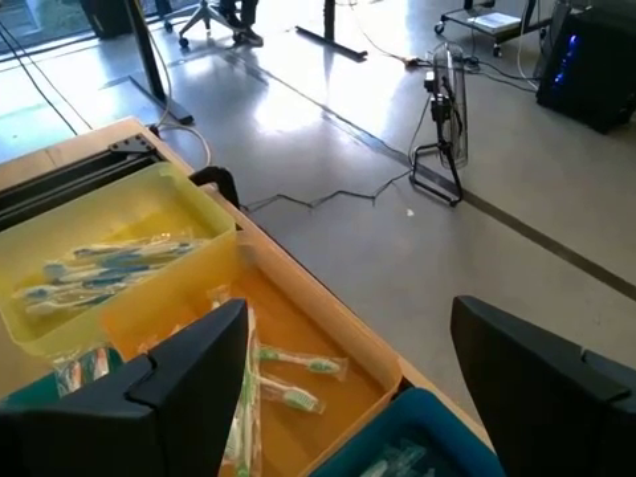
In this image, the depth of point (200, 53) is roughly 314 centimeters.
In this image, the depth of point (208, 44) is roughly 325 centimeters.
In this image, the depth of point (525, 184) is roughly 203 centimeters.
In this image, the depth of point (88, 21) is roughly 325 centimeters.
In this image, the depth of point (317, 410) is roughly 41 centimeters.
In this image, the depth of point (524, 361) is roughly 8 centimeters.
